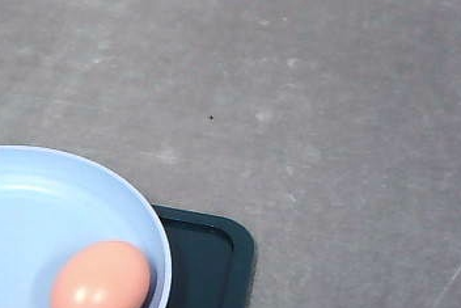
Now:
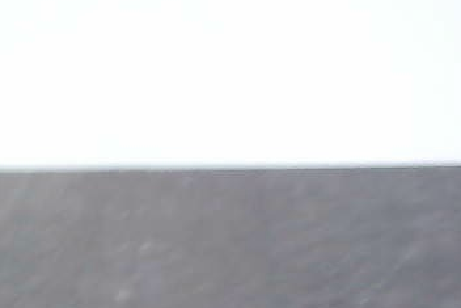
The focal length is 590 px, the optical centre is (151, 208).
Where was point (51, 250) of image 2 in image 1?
[182, 54]
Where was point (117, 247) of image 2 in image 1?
[258, 59]
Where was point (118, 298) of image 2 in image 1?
[260, 118]
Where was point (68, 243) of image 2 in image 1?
[201, 47]
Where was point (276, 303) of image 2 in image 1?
[452, 149]
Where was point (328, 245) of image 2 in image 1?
out of view
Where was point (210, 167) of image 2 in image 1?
out of view
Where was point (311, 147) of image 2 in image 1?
out of view
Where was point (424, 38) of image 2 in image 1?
out of view
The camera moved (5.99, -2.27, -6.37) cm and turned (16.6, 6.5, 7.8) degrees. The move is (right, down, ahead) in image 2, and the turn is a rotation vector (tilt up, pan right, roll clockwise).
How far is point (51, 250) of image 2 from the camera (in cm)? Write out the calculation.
In image 1: (182, 54)
Lens distortion: small
Without the rotation = (182, 54) rotated by (-16.6, -6.5, -7.8) degrees = (106, 230)
Disparity in x = 106 - 51 = 55 px
Pixels from centre = 106 - 151 = -45 px
Depth = (focal length × move right - pixels from centre × move ahead) / disparity = (590 × 5.99 - (-45) × (-6.37)) / 55 = (3534.1 - 286.65) / 55 = 3247.45 / 55 = 59.0 cm
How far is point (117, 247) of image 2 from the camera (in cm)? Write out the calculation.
In image 1: (258, 59)
Lens distortion: small
Without the rotation = (258, 59) rotated by (-16.6, -6.5, -7.8) degrees = (179, 225)
Disparity in x = 179 - 117 = 62 px
Pixels from centre = 179 - 151 = 28 px
Depth = (focal length × move right - pixels from centre × move ahead) / disparity = (590 × 5.99 - 28 × (-6.37)) / 62 = (3534.1 - (-178.36)) / 62 = 3712.46 / 62 = 59.9 cm
